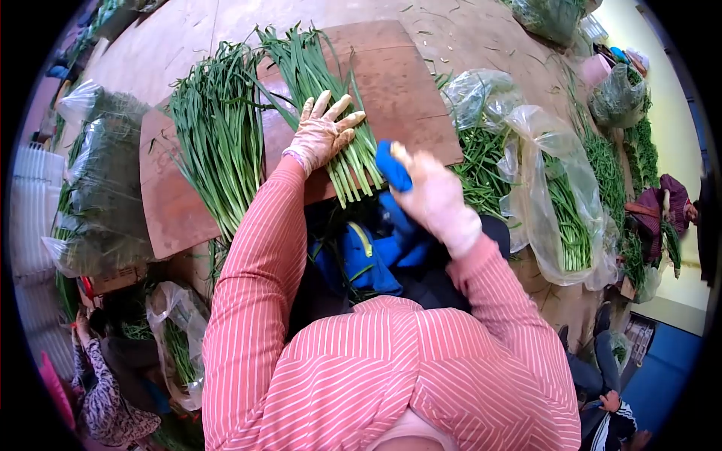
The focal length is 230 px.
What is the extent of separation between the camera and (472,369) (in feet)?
0.55

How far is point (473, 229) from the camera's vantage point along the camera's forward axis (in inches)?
10.75

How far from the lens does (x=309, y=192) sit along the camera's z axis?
43.7cm

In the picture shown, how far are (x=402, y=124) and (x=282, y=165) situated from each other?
25.4 centimetres

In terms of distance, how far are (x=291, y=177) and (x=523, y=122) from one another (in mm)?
574

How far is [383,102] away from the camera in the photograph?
43.1 centimetres

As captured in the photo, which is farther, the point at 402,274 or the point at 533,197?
the point at 533,197

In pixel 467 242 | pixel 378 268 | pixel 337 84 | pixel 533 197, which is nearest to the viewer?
pixel 467 242

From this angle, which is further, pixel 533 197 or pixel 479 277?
pixel 533 197

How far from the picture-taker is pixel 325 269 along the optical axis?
0.56 meters

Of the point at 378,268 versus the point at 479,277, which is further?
the point at 378,268

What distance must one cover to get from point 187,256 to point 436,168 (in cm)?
95.3

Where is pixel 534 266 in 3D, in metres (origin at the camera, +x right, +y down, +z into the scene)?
(0.778, 0.174, 0.836)

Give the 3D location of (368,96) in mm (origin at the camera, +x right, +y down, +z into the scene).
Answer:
(9, -273, 422)

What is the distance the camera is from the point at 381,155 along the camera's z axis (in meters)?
0.34

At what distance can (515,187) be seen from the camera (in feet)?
1.89

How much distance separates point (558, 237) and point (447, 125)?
1.781 feet

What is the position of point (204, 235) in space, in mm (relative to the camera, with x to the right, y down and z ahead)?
(-343, 15, 410)

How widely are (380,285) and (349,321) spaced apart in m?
0.29

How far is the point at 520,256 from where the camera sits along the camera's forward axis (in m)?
0.84

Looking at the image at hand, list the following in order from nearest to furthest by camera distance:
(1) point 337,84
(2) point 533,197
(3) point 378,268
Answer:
(1) point 337,84 < (3) point 378,268 < (2) point 533,197

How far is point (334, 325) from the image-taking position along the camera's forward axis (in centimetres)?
23.9

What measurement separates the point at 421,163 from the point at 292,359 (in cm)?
28.9
